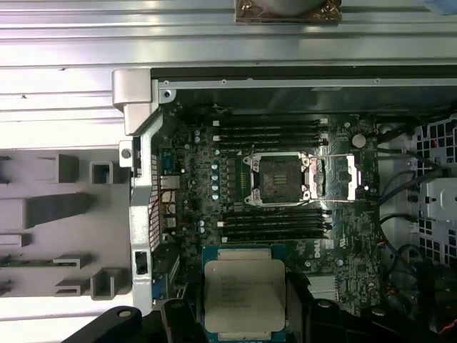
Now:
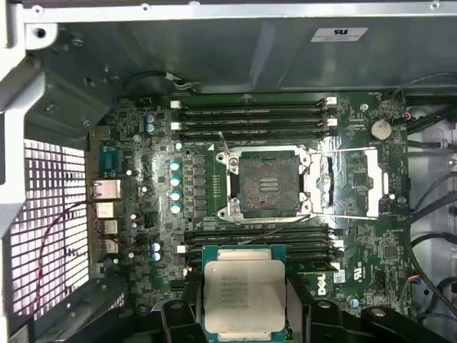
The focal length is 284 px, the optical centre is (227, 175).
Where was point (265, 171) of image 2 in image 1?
[278, 169]
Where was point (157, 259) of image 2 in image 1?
[202, 231]
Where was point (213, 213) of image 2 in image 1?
[241, 199]
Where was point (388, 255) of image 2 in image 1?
[363, 229]
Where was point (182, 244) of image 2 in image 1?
[220, 221]
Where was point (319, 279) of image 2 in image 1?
[315, 246]
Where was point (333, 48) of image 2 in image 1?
[325, 93]
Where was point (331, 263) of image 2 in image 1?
[324, 234]
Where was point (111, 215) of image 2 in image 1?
[173, 200]
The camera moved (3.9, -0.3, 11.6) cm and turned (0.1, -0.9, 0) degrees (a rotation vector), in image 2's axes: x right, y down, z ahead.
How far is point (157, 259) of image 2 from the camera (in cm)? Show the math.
Same point in image 1: (202, 231)
Lens distortion: small
Corrected for the turn = (202, 231) rotated by (-0.1, 0.9, 0) degrees = (206, 231)
Parallax in x = 206 - 157 = 49 px
Pixels from centre = 206 - 227 = -21 px
Depth = (focal length × move right - pixels from centre × move ahead) / parallax = (284 × 3.9 - (-21) × 11.6) / 49 = (1107.6 - (-243.6)) / 49 = 1351.2 / 49 = 27.6 cm
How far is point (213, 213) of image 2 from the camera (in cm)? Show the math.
Same point in image 1: (241, 199)
Lens distortion: small
Corrected for the turn = (241, 199) rotated by (-0.1, 0.9, 0) degrees = (245, 200)
Parallax in x = 245 - 213 = 32 px
Pixels from centre = 245 - 227 = 18 px
Depth = (focal length × move right - pixels from centre × move ahead) / parallax = (284 × 3.9 - 18 × 11.6) / 32 = (1107.6 - 208.8) / 32 = 898.8 / 32 = 28.1 cm
